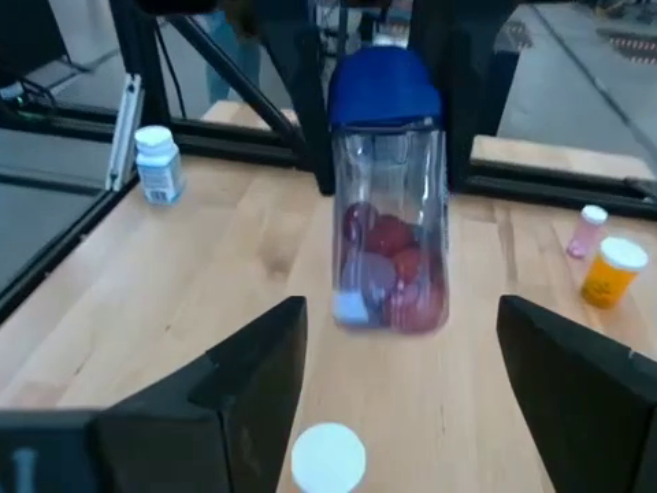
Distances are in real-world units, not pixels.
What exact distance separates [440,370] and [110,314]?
310 millimetres

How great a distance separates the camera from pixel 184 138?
65.7 cm

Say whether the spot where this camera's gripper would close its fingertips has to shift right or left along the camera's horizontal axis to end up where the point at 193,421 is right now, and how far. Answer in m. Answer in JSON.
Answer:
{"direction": "left", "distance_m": 0.035}

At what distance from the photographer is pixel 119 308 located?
1.431 ft

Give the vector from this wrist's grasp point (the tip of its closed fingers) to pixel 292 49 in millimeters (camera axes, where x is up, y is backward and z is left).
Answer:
(79, -30, 31)

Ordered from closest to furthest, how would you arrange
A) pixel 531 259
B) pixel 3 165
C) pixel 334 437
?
pixel 334 437 → pixel 531 259 → pixel 3 165

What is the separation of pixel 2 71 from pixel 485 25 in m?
0.752

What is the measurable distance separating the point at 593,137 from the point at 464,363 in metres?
2.791

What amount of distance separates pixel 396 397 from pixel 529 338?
11.84 inches

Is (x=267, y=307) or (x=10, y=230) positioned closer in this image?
(x=267, y=307)

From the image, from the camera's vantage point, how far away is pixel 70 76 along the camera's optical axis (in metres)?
3.062

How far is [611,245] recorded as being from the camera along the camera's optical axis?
42.8cm

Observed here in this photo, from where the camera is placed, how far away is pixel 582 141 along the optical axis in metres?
2.562

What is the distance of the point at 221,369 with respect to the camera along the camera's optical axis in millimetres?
70

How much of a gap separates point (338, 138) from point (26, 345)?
1.282ft

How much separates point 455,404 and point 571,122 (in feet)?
9.769

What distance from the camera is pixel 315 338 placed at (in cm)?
41.4

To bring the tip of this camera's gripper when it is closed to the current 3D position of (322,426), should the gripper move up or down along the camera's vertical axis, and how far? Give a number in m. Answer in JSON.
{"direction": "down", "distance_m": 0.095}

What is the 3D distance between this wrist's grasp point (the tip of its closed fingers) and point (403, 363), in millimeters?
305

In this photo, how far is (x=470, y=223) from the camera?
0.557 metres

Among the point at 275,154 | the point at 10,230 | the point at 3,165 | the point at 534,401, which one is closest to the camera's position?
the point at 534,401

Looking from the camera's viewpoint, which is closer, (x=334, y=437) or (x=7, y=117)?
(x=334, y=437)

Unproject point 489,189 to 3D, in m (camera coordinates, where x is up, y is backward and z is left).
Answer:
(0.079, -0.600, -0.225)

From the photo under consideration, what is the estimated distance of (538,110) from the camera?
288.8 cm

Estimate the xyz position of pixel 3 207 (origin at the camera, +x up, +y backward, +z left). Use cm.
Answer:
(15.0, -179.2, 124.2)

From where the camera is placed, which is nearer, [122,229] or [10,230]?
[122,229]

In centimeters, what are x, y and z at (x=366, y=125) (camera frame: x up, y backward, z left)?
(3.6, -13.3, -1.2)
